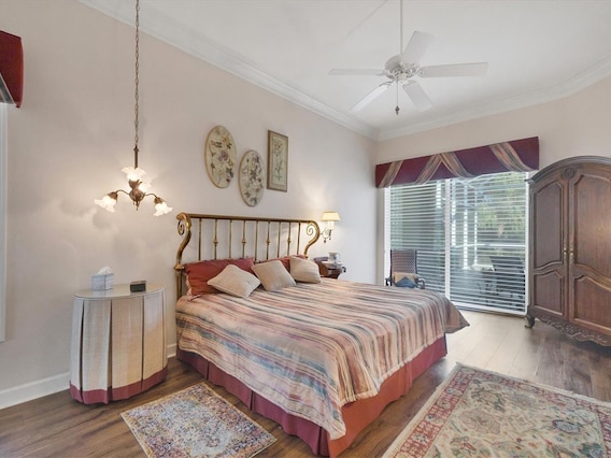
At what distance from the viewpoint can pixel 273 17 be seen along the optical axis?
2631mm

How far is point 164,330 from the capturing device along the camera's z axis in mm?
2332

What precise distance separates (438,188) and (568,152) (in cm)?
174

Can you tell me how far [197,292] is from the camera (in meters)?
2.73

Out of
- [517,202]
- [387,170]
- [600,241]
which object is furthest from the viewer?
[387,170]

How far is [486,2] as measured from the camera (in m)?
2.34

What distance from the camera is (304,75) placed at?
3619 mm

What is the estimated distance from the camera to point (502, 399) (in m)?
2.04

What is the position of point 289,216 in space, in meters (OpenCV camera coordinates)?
(-0.20, -0.17, 4.01)

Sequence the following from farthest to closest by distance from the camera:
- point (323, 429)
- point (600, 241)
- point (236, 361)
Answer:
1. point (600, 241)
2. point (236, 361)
3. point (323, 429)

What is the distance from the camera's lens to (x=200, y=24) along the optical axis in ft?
9.06

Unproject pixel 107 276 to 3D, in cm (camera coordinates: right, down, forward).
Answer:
(-148, 36, 229)

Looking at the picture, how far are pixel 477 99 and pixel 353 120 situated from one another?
6.01 ft

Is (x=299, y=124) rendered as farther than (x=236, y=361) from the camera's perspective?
Yes

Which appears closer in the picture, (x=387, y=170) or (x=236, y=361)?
(x=236, y=361)

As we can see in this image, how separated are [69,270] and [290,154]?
105 inches

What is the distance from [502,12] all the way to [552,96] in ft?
6.47

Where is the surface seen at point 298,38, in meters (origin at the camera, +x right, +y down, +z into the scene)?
(-0.06, -1.88, 2.90)

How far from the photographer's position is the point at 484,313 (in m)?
4.33

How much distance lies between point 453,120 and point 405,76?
2.65 meters

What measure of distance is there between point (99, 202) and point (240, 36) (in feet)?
6.60

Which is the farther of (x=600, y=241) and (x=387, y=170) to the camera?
(x=387, y=170)

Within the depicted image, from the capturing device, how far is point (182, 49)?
9.63ft
